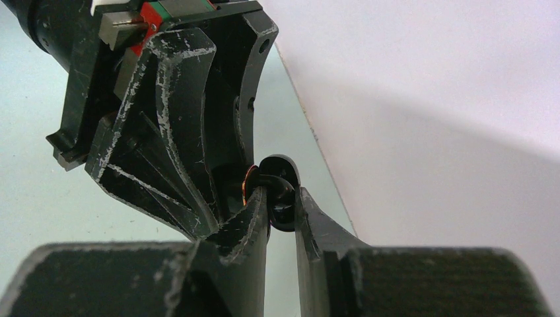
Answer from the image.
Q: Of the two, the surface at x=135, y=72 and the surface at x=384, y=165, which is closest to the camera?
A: the surface at x=135, y=72
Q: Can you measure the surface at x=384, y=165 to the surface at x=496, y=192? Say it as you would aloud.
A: twenty-three centimetres
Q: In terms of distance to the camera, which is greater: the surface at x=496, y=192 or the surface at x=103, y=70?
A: the surface at x=496, y=192
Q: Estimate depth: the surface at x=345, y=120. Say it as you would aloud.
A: seventy-one centimetres
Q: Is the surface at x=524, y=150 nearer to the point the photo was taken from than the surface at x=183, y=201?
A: no
